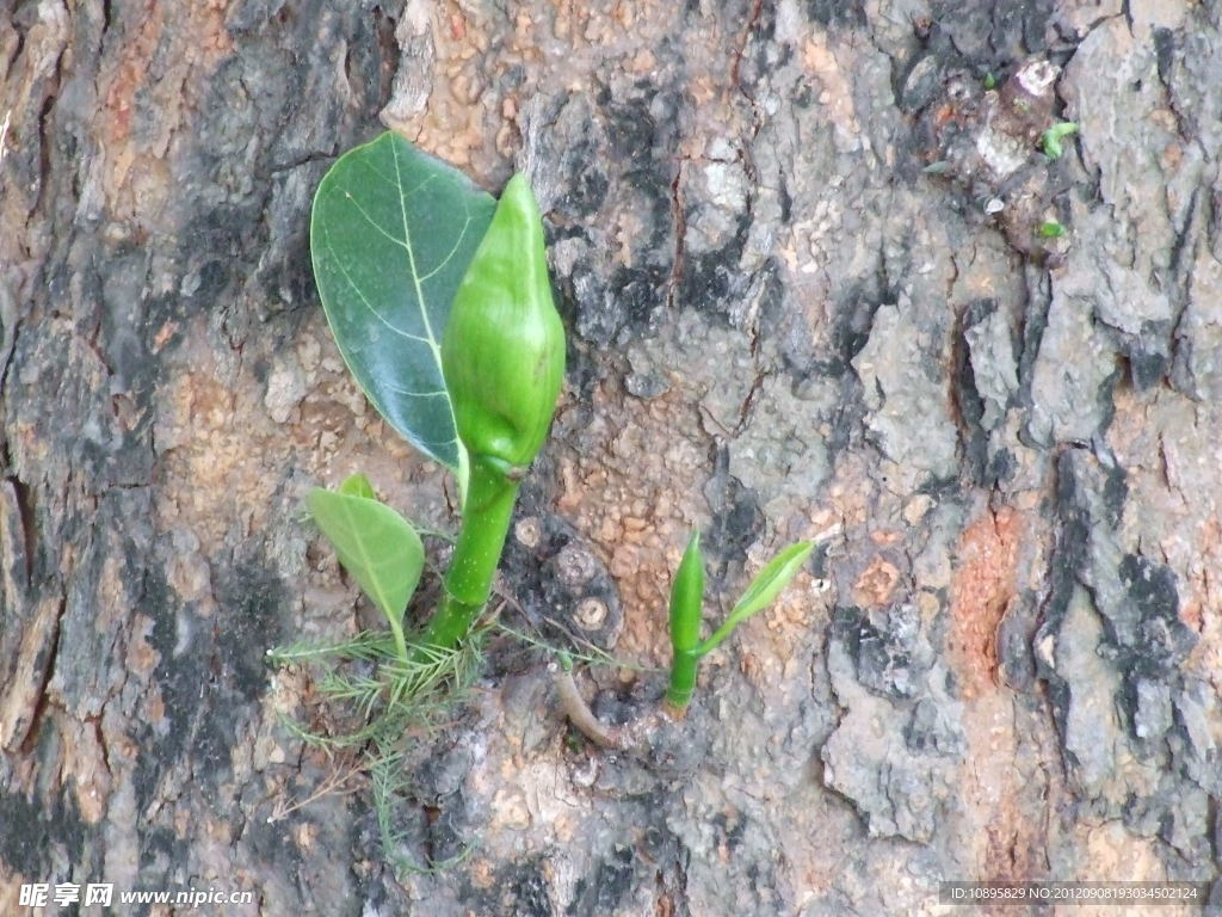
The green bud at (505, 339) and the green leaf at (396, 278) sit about 7.8 cm from each other.
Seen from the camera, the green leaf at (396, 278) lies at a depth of 47.2 cm.
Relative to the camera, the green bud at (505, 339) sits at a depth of 40.3 cm.
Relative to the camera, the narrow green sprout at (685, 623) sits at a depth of 43.8 cm.
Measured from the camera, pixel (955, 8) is 46.3 cm away.
